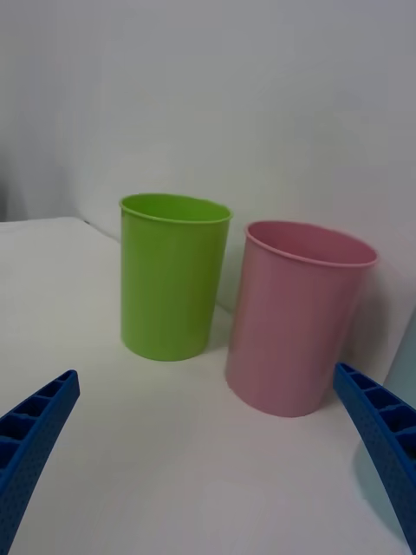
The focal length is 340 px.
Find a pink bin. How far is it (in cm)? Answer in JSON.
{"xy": [299, 321], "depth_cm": 38.6}
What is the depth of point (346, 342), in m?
0.523
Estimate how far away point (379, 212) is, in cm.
44.4
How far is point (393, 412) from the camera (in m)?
0.108
